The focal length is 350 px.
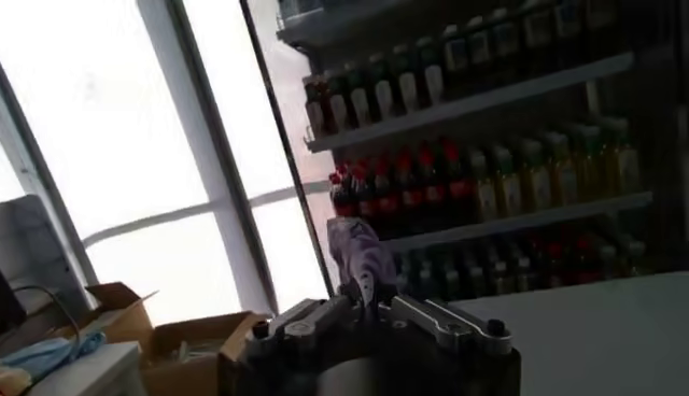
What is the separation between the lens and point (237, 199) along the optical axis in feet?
6.267

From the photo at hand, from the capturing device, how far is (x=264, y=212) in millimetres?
1918

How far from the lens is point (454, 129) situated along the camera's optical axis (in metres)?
1.324

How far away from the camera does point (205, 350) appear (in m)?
2.078

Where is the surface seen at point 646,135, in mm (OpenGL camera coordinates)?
(782, 173, -914)

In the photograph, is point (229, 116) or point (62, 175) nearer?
point (229, 116)

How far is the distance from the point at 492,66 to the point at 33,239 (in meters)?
2.566

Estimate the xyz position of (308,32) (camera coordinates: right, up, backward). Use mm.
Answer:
(-120, 513, -1071)

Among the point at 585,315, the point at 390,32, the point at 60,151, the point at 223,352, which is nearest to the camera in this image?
the point at 585,315

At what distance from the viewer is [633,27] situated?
870mm

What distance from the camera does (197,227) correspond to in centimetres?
203.0

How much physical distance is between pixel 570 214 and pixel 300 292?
4.744 feet

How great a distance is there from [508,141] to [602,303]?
2.358 ft

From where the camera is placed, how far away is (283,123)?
3.223 feet

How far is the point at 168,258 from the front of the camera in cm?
212.5

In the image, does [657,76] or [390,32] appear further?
[390,32]

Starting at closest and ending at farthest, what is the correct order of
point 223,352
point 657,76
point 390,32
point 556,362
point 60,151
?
point 556,362
point 657,76
point 390,32
point 223,352
point 60,151

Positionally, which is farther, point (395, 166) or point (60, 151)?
point (60, 151)

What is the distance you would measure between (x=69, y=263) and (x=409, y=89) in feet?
7.681

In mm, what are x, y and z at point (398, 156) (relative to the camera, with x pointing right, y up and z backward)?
(167, 146, -1153)

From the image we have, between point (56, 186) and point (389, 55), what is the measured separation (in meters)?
2.207

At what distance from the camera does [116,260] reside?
2197mm

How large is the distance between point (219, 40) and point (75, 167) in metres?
1.195
